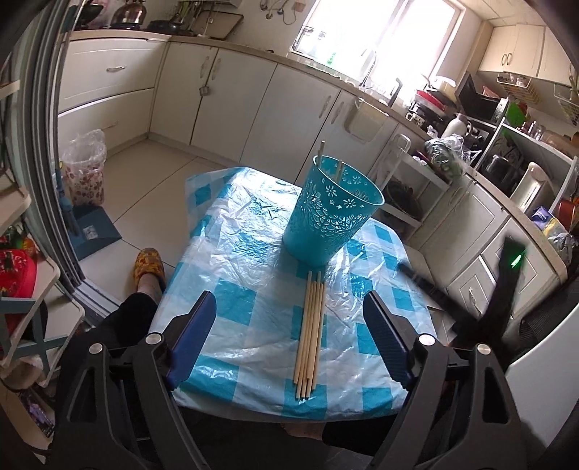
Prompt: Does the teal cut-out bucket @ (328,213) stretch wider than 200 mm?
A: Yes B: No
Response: B

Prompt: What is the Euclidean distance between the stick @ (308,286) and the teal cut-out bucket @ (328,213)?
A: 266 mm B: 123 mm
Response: B

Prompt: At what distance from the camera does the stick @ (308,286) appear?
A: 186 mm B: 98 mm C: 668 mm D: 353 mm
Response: D

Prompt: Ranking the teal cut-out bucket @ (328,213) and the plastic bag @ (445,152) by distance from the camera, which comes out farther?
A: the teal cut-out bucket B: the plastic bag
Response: B

